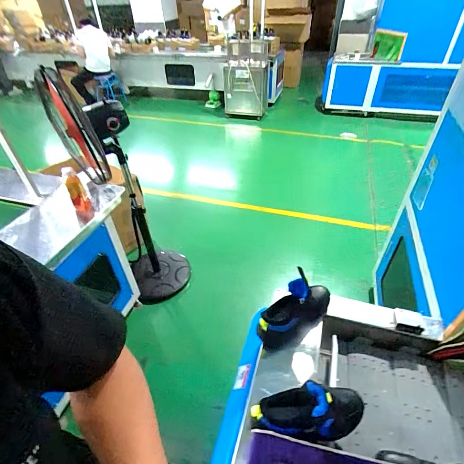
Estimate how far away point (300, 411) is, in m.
0.582
